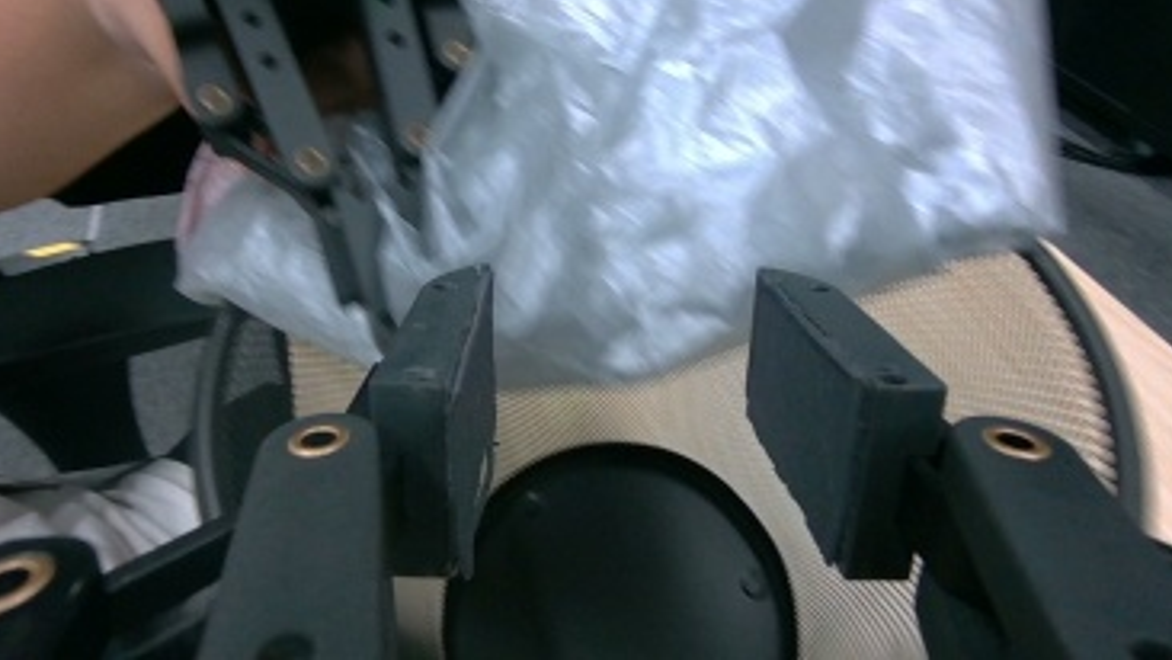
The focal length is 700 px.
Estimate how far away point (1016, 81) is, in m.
0.134
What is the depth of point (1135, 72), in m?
1.434
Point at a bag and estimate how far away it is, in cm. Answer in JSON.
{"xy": [718, 132], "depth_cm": 13.1}
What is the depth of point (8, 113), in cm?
29.6
